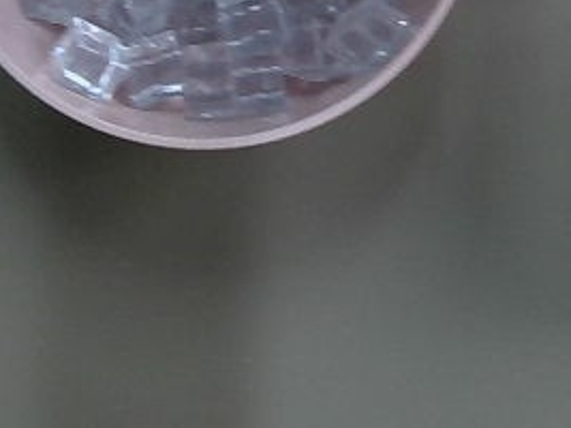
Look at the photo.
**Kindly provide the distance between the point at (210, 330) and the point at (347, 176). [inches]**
3.5 in

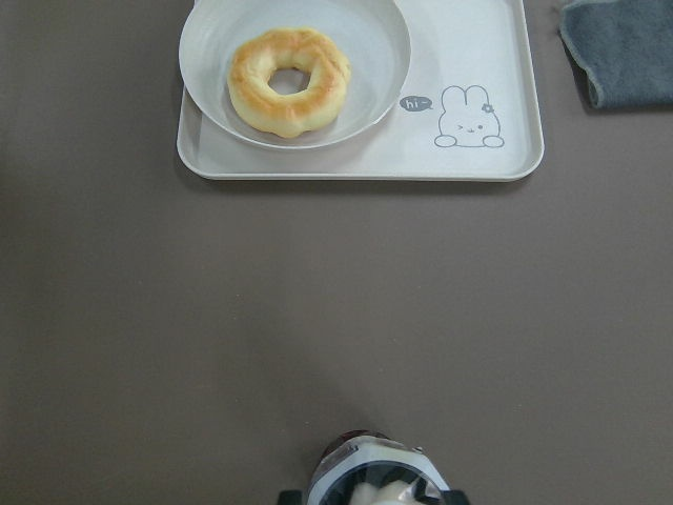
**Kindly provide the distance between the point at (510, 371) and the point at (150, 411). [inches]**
10.4 in

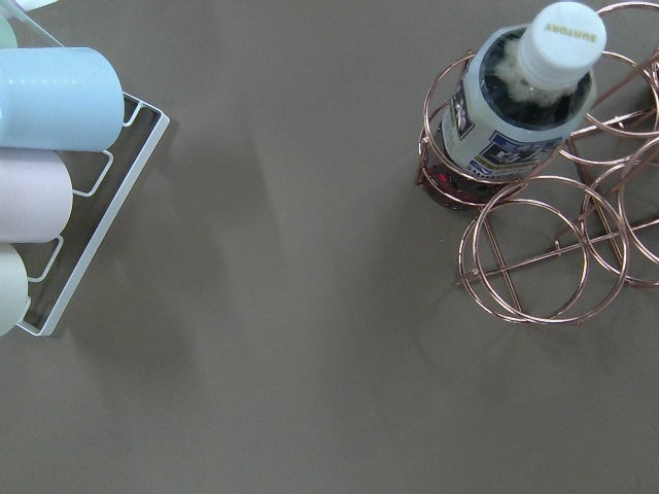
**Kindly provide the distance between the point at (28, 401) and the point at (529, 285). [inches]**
17.6 in

